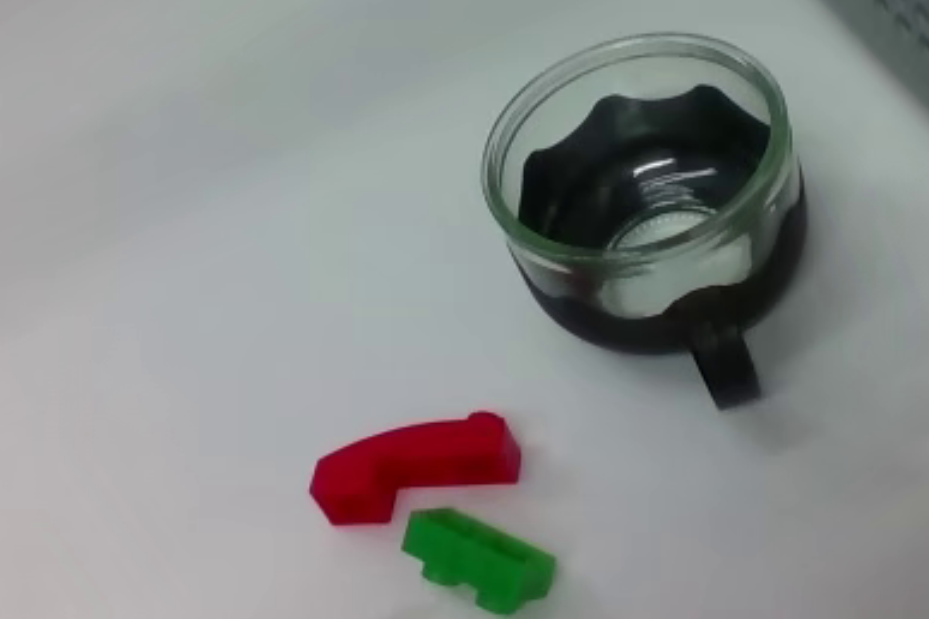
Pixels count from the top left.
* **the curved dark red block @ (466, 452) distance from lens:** 34 cm
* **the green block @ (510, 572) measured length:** 3 cm
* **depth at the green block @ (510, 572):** 32 cm
